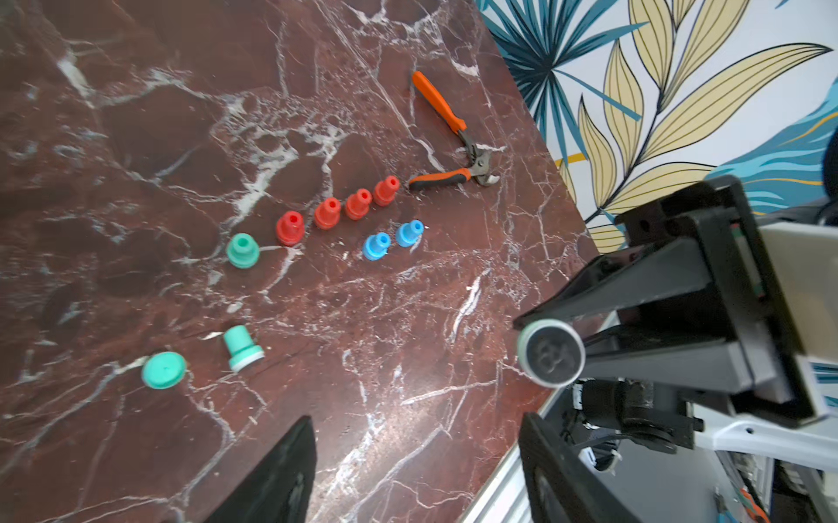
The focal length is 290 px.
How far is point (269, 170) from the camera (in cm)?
32.2
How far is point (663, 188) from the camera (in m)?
0.548
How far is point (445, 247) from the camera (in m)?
0.419
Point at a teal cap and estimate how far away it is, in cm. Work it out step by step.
Location: (164, 369)
Opposite edges: (164, 352), (164, 388)
Apparent size = 388 − 352 = 36 px
Actual size ≈ 2.7 cm
Depth = focal length × actual size ÷ apparent size = 290 × 2.7 ÷ 36 = 21.8 cm
